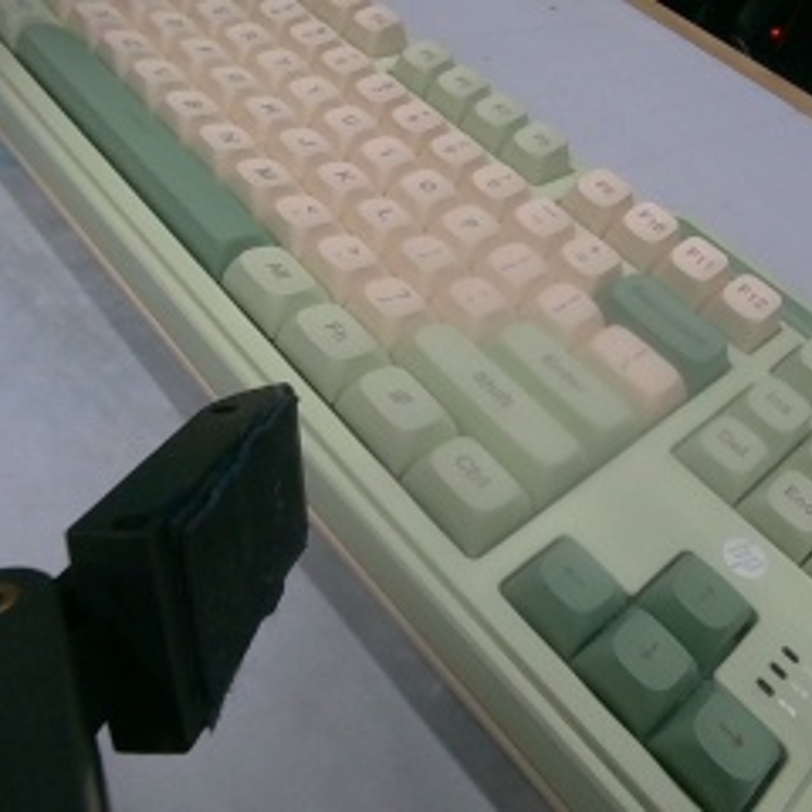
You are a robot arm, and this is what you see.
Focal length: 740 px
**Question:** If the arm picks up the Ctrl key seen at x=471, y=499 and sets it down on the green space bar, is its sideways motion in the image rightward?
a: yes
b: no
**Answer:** b

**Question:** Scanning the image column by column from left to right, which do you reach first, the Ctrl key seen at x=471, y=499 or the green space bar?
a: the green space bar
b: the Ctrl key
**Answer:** a

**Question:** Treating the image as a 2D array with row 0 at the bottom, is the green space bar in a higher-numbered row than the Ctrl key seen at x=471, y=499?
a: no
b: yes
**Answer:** b

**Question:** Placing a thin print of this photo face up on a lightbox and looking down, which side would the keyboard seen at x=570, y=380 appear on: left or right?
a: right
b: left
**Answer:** a

